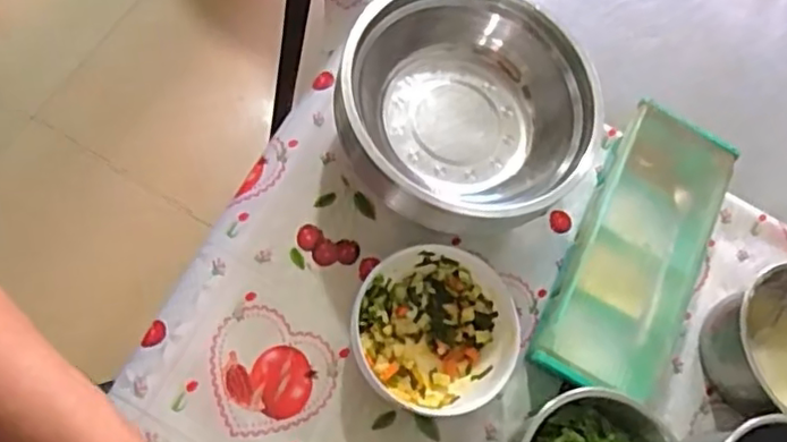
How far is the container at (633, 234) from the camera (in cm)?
67.8
